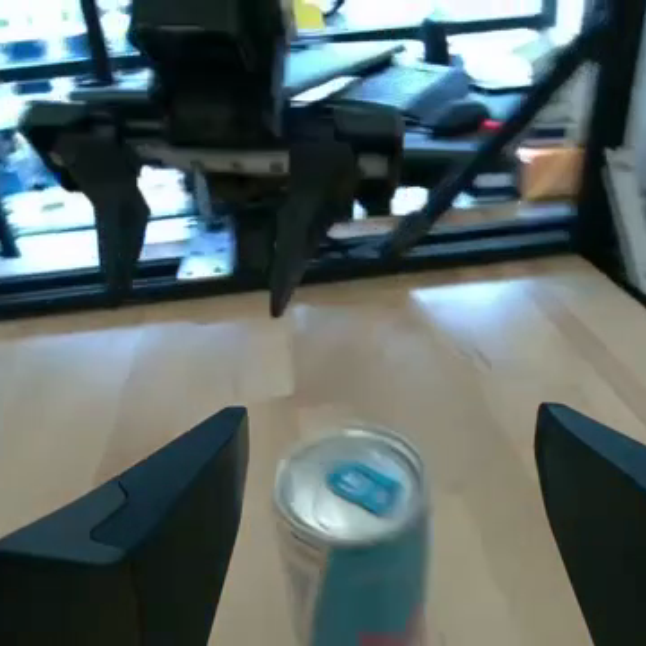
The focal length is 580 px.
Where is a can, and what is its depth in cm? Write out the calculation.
Location: (349, 490)
Edges: (279, 536), (427, 536)
Size in pixels = 427 - 279 = 148 px
Actual size ≈ 4.9 cm
Depth = focal length × actual size / size in pixels = 580 × 4.9 / 148 = 19.2 cm
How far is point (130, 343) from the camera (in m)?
0.54
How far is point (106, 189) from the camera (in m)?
0.27
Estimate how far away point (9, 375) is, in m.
0.51
